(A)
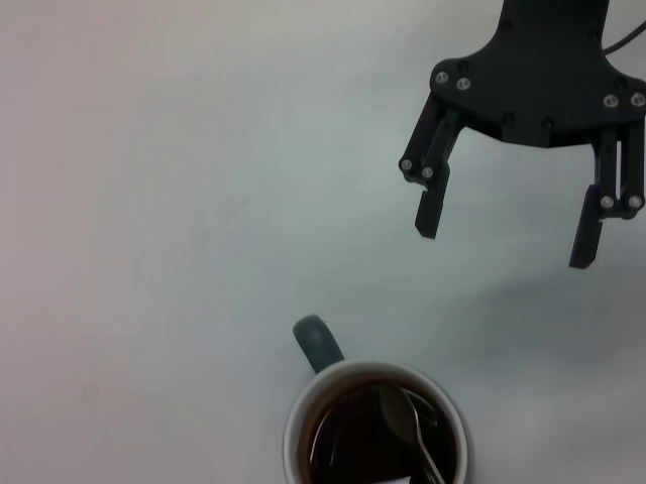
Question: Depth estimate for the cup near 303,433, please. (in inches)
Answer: approximately 11.5 inches

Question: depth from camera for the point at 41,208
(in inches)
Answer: approximately 17.2 inches

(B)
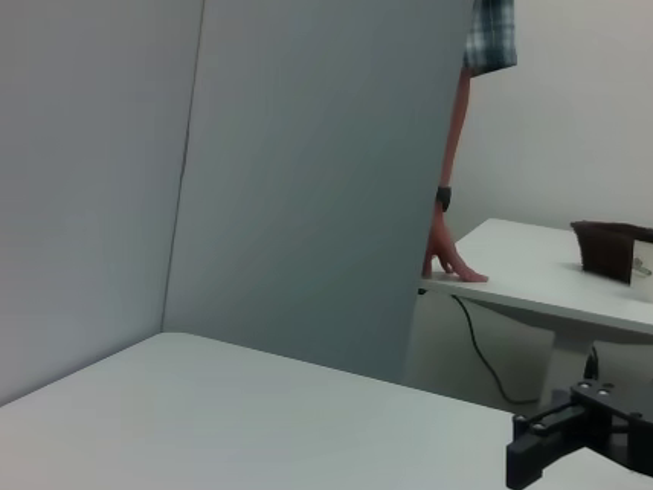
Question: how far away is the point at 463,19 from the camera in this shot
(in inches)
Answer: approximately 47.8 inches

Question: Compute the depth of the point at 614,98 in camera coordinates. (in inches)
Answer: approximately 92.3 inches

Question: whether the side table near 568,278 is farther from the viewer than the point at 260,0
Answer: yep

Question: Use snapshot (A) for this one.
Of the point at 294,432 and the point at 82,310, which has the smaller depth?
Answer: the point at 294,432

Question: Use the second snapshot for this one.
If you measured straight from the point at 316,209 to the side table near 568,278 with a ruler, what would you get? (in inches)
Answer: approximately 37.8 inches

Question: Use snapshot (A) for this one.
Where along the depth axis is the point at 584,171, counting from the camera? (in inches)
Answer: approximately 14.9 inches

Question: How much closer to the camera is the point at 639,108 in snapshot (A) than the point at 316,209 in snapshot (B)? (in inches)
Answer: 35.5 inches

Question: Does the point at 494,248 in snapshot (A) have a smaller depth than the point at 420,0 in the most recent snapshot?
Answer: yep

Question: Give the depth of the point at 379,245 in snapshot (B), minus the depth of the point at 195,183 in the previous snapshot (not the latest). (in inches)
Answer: 30.8 inches

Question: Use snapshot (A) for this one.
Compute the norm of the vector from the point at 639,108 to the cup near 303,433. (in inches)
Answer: approximately 7.7 inches

